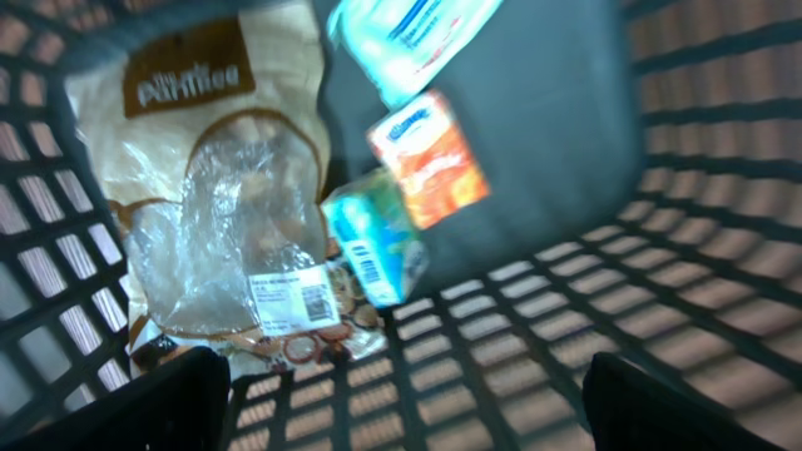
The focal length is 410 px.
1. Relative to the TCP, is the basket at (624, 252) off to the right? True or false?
True.
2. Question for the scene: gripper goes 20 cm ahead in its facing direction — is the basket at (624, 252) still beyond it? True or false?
False.
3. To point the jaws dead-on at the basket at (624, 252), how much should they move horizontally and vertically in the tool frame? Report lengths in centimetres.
Right by 14.0 cm; down by 5.5 cm.
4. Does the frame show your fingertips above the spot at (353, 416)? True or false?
True.
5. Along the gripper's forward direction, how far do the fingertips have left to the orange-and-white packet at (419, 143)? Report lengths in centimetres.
About 18.0 cm.
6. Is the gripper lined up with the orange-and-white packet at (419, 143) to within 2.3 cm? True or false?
True.
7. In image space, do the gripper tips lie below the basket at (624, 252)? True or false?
True.
